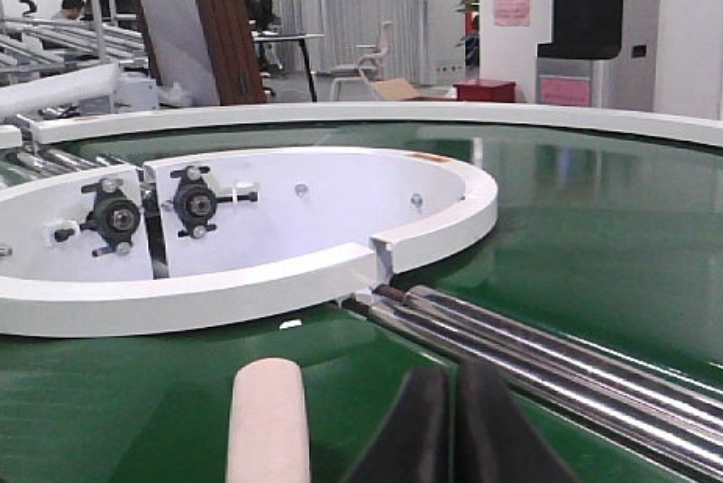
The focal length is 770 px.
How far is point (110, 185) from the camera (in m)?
1.02
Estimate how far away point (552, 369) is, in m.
0.55
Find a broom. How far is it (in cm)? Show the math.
Position in the image: (270, 457)
Edge pixels: (225, 472), (311, 472)
Size in pixels = 311 − 225 = 86 px
Actual size ≈ 3.8 cm
Depth = focal length × actual size / size in pixels = 770 × 3.8 / 86 = 34.0 cm
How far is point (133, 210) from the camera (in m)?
1.04
